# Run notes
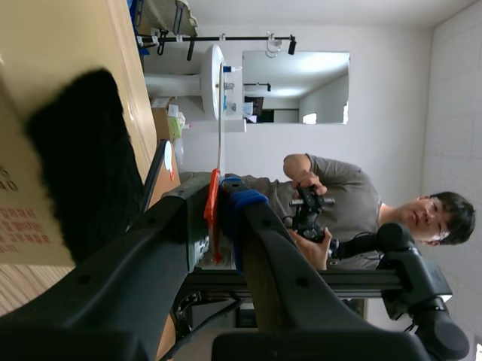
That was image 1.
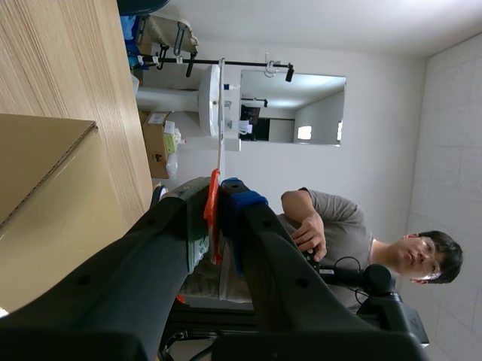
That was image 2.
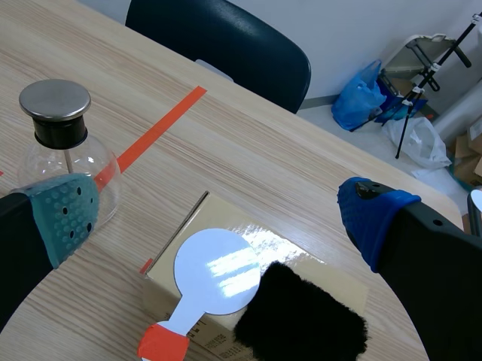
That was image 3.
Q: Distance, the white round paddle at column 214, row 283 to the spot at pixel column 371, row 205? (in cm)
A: 17 cm
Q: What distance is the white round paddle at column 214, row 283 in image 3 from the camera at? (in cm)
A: 23 cm
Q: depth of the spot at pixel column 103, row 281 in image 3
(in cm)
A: 31 cm
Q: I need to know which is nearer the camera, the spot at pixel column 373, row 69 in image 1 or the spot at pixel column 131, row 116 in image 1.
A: the spot at pixel column 131, row 116 in image 1
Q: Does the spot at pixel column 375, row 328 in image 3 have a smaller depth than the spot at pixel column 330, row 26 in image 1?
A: yes
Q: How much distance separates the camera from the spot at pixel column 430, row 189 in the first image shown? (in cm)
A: 213 cm
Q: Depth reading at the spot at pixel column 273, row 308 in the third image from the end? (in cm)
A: 7 cm
